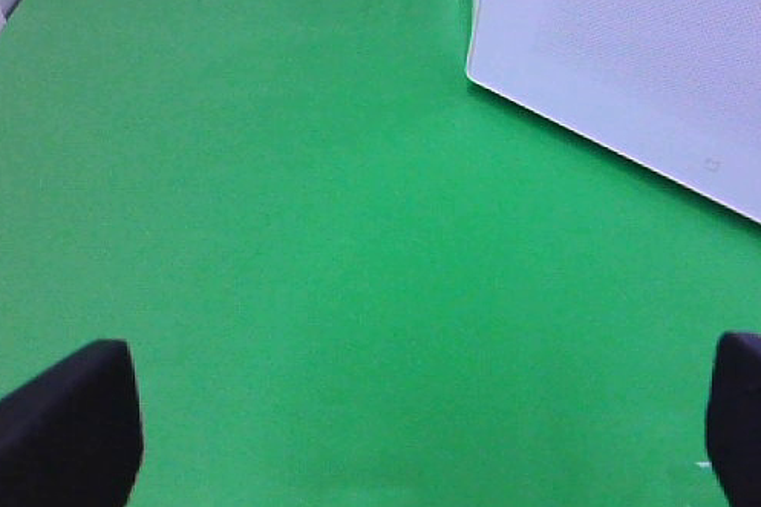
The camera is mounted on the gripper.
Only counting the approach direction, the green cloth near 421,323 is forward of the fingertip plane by 26.3cm.
